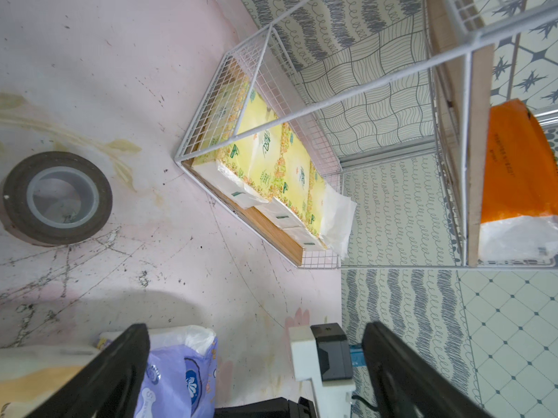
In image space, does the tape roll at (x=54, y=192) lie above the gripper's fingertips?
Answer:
Yes.
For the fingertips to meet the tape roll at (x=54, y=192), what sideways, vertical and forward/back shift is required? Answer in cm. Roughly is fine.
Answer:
13 cm left / 3 cm up / 8 cm forward.
